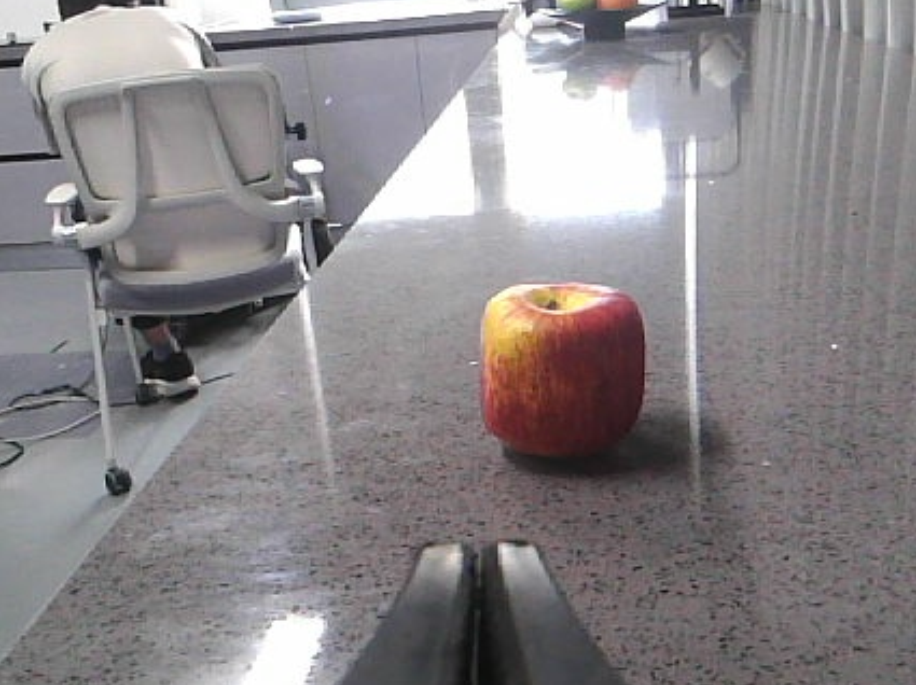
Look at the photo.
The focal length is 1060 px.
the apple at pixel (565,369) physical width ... 0.06 m
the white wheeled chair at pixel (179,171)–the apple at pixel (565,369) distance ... 1.87 m
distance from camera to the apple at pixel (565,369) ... 0.40 m
